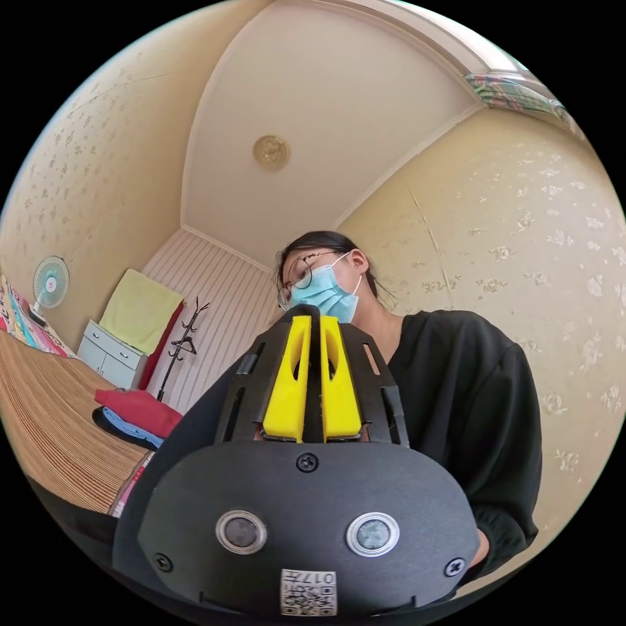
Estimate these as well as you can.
Give me the depth of the spot at pixel x=186, y=220.
approx. 2.54 m

Depth of the spot at pixel x=160, y=332 from the viewer?
approx. 1.81 m

From the camera, how far is the spot at pixel x=172, y=186?
approx. 1.71 m

For this image, determine the depth of the spot at pixel x=161, y=269.
approx. 2.27 m

The spot at pixel x=219, y=167 vs the spot at pixel x=219, y=255: is the first one nearer the camera? Yes or no?
yes

